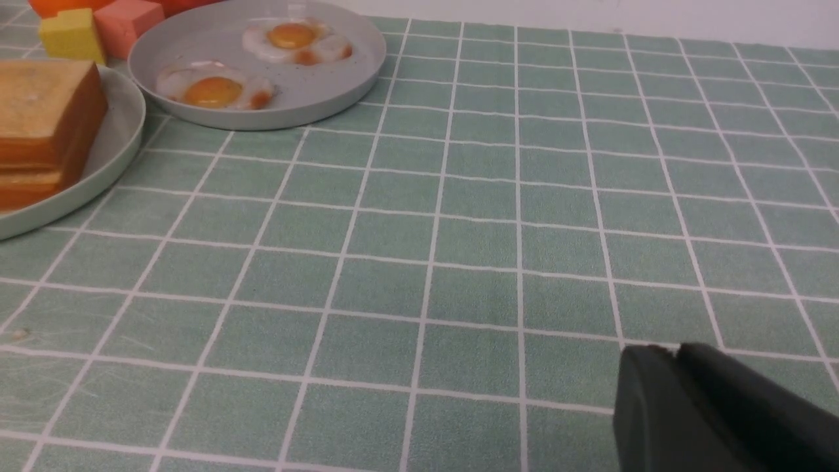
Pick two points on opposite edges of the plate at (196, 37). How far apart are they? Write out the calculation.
Physical size: about 18.0 cm
Opposite edges: (128, 65), (382, 65)
Size in pixels = 382 - 128 = 254 px
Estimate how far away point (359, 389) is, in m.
0.261
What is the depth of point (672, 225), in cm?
34.8
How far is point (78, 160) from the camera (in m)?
0.351
